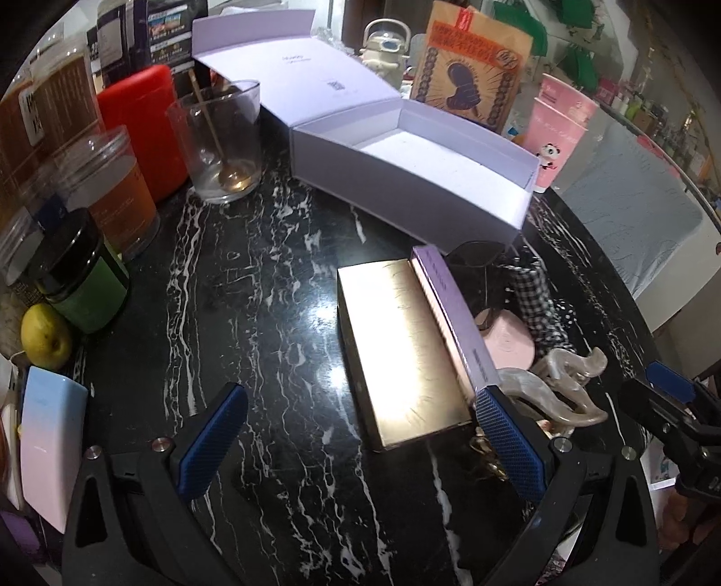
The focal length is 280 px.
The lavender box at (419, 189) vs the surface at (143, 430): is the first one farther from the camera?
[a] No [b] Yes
[b] Yes

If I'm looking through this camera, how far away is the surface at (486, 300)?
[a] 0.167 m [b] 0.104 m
[a] 0.167 m

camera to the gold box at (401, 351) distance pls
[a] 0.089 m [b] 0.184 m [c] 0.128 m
[c] 0.128 m

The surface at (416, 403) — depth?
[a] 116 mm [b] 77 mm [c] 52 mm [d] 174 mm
[a] 116 mm

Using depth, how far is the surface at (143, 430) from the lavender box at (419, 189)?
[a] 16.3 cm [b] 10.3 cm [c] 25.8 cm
[c] 25.8 cm

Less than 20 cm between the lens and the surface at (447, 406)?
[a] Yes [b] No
[a] Yes

